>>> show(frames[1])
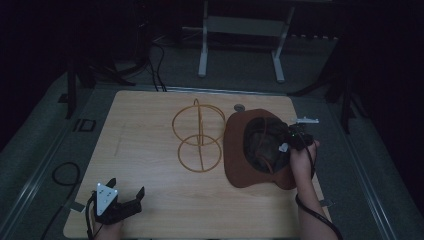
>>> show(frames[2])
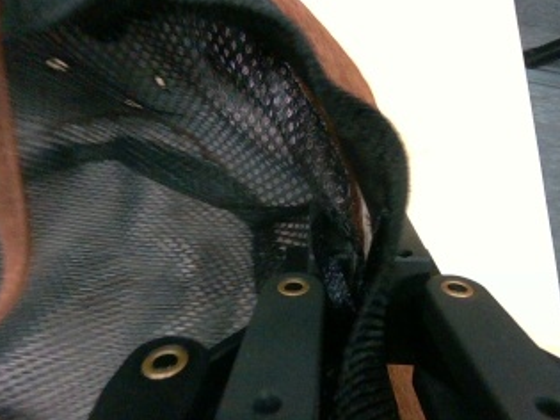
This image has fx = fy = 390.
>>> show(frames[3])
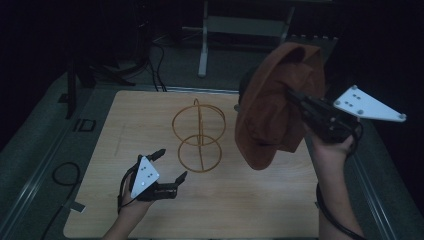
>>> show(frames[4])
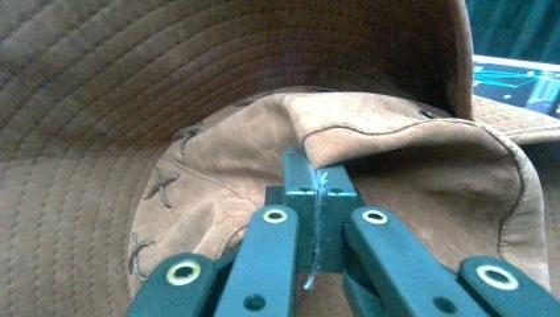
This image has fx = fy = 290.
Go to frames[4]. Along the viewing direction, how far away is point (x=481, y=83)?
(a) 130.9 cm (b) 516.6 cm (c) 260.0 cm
a
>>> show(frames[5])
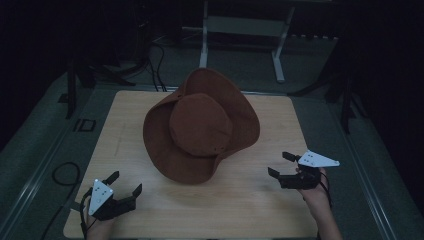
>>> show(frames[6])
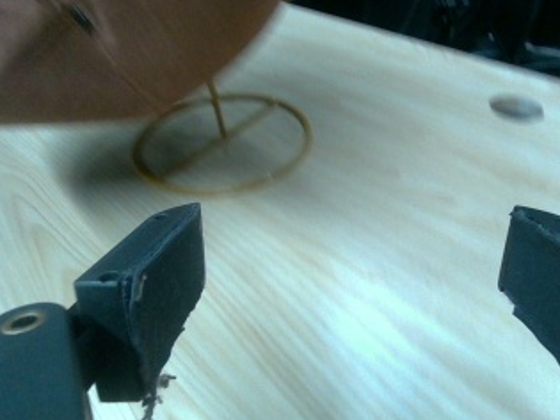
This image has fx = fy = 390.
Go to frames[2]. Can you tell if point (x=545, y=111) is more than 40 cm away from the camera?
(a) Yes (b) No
a
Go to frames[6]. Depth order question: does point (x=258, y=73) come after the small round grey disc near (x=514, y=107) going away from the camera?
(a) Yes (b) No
a
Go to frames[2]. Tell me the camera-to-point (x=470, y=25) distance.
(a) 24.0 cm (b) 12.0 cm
a
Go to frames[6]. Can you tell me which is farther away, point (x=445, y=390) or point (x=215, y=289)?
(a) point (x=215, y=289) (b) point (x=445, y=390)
a
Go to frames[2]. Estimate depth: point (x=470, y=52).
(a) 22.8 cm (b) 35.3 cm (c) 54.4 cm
a
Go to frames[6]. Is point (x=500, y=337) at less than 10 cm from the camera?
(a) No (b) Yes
a
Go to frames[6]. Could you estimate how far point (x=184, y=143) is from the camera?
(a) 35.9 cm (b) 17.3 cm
a
